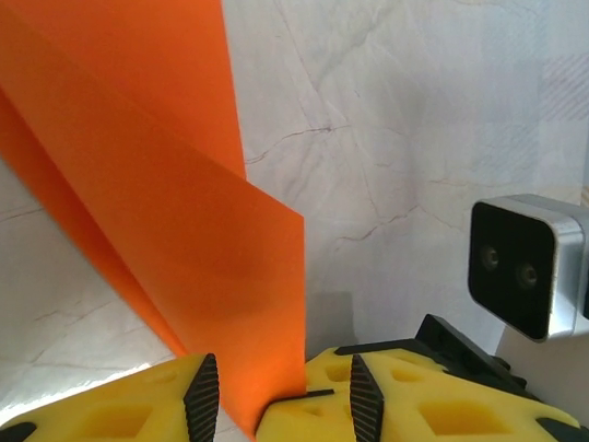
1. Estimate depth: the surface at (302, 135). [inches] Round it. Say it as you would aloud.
Six inches.
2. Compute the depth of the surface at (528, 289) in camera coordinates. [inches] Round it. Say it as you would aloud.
Six inches.
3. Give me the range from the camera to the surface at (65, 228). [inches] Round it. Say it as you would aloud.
Four inches.
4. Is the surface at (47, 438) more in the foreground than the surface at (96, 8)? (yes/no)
Yes.
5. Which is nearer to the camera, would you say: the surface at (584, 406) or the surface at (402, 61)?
The surface at (584, 406).
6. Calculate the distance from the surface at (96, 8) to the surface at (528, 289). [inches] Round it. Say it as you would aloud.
Six inches.
